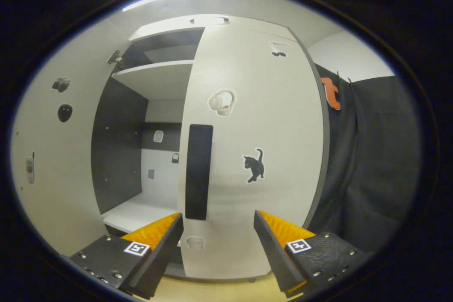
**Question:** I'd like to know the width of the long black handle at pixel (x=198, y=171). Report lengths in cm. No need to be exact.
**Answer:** Around 3 cm, I'd say.

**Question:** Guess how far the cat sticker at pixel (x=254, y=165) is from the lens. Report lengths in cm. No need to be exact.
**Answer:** About 20 cm.

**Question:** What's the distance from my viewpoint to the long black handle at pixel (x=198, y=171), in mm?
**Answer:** Roughly 161 mm.

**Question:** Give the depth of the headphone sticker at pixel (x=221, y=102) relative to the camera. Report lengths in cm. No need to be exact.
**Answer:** Somewhere near 19 cm.

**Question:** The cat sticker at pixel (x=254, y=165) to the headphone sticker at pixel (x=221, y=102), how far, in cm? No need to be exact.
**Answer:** It comes to 12 cm.

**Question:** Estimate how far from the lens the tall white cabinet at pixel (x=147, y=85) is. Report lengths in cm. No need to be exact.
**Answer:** The tall white cabinet at pixel (x=147, y=85) sits about 34 cm away.

